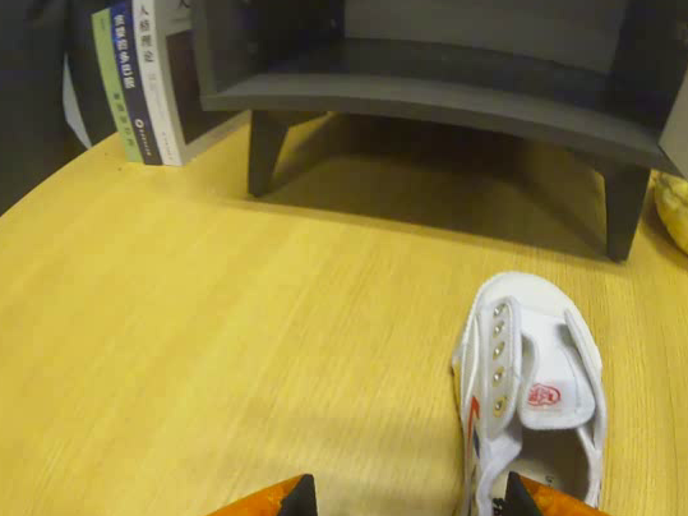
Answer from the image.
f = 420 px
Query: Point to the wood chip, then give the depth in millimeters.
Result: I can't spot any wood chip.
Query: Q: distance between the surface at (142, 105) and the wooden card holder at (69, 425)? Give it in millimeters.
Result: This image doesn't seem to have a wooden card holder in it.
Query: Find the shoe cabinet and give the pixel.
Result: (449, 12)
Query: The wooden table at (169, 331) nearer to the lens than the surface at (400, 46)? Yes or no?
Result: Yes.
